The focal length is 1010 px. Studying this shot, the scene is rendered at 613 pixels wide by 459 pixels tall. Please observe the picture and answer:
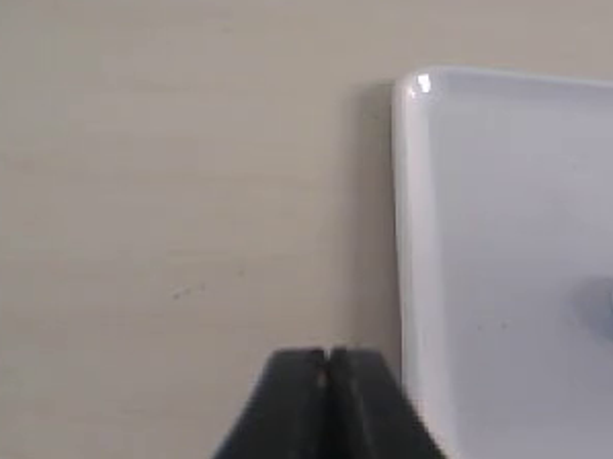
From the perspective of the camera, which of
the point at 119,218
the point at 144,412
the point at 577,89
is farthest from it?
the point at 577,89

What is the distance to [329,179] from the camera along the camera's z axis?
0.42 metres

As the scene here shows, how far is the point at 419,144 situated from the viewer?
44.2 centimetres

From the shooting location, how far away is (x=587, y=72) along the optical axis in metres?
0.52

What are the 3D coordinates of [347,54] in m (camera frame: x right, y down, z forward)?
(0.021, -0.090, 0.511)

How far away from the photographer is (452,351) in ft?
1.16

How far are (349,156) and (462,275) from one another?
0.09 metres

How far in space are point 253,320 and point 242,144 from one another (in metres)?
0.11

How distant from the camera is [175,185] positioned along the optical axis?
412mm

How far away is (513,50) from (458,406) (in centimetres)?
25.5

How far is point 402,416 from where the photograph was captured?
0.326 ft

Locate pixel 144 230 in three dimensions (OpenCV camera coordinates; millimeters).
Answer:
(-62, 0, 390)

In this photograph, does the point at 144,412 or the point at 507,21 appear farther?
the point at 507,21

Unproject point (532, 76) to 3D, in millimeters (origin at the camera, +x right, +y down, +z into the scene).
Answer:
(109, -74, 483)

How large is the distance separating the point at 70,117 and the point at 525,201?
20.1 centimetres

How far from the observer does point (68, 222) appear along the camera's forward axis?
0.39 meters

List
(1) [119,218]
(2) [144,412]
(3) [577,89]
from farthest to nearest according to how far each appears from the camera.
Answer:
(3) [577,89], (1) [119,218], (2) [144,412]

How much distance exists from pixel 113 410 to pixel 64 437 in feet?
0.06

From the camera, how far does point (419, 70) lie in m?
0.48

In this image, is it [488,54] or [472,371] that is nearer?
[472,371]

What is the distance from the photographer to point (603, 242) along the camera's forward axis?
1.321 feet

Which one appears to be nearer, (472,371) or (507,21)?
(472,371)

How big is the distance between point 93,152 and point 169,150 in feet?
0.10
